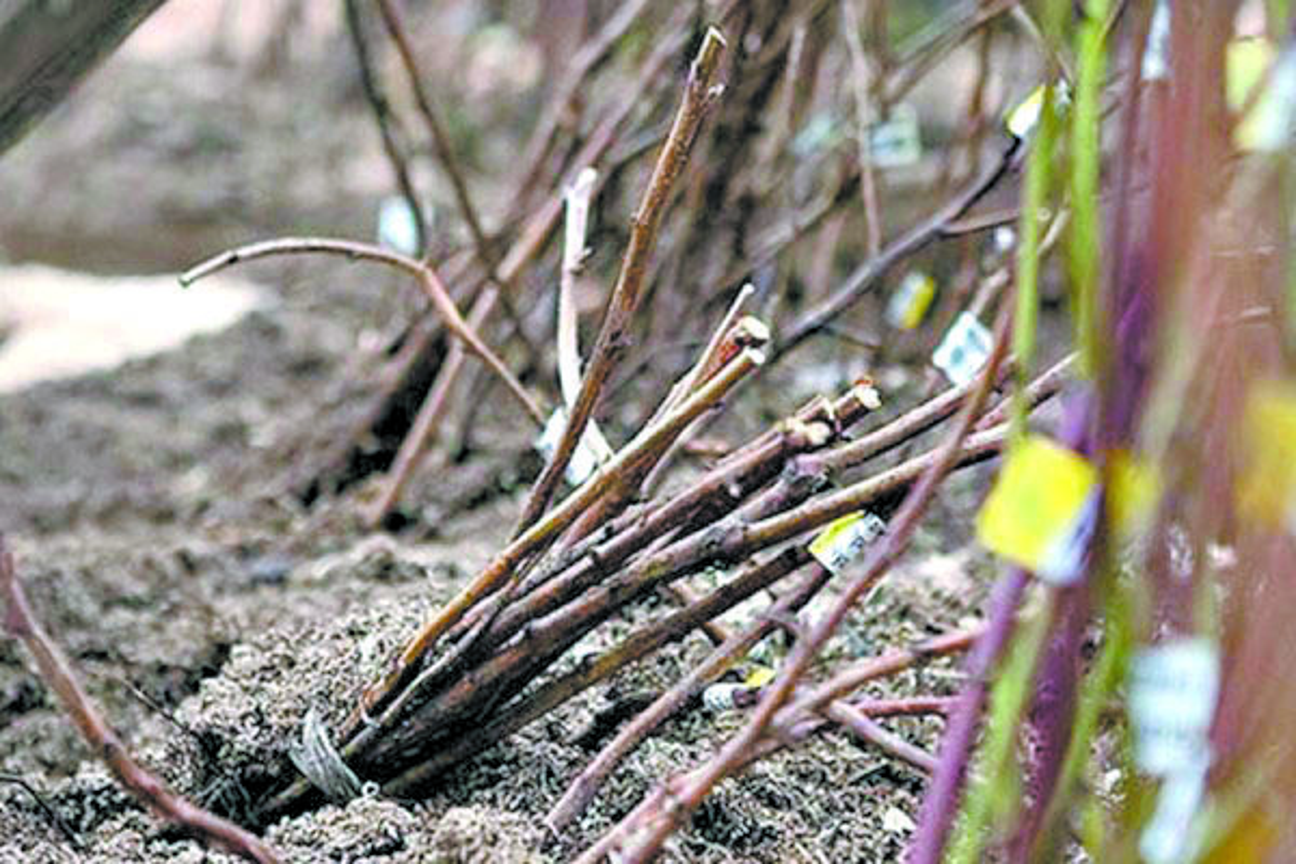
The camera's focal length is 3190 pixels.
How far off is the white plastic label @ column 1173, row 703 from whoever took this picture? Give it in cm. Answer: That's 82 centimeters.
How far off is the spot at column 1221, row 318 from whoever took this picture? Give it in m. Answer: About 0.80 meters.
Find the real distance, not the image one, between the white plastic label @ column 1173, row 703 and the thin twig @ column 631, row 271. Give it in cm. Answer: 30 centimeters
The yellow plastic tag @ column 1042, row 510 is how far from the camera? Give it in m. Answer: 0.79 meters or so.
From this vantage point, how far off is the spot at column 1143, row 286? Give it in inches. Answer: Looks like 32 inches.
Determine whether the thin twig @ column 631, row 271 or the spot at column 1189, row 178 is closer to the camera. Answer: It's the spot at column 1189, row 178.
